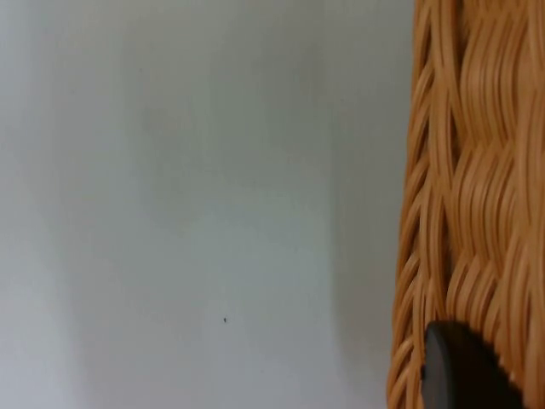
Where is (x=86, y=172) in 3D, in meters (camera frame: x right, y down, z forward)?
(-0.071, -0.015, 0.197)

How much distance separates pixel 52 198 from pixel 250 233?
0.081m

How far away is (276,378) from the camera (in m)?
0.247

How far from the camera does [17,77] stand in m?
0.183

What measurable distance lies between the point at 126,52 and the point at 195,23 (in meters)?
0.030

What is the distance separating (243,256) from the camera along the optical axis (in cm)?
23.0

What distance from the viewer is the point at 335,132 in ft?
0.791

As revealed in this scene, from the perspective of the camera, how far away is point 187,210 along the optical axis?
0.708 ft

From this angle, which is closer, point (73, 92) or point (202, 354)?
point (73, 92)

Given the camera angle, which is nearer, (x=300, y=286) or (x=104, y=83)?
(x=104, y=83)

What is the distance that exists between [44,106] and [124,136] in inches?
1.15

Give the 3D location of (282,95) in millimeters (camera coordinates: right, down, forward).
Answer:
(3, -51, 228)

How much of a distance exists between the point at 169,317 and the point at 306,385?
8.0 cm

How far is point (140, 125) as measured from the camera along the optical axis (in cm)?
20.3

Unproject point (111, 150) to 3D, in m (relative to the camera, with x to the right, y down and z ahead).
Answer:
(-0.062, -0.024, 0.200)

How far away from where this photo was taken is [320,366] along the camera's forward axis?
25.6 centimetres

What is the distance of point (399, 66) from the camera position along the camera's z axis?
0.786 ft

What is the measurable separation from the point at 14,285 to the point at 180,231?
0.064 meters

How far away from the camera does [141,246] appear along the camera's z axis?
0.687 ft

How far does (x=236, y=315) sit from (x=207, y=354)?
2.1 centimetres

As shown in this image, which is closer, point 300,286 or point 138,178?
point 138,178
